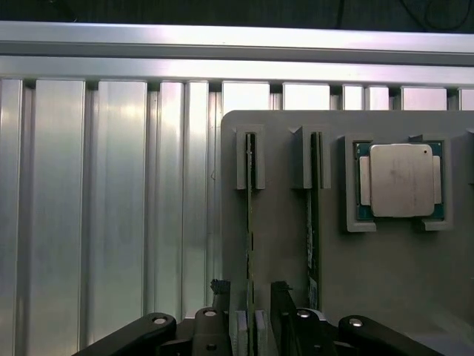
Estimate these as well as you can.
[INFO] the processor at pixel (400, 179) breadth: 2 in
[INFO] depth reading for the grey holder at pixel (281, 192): 7 in
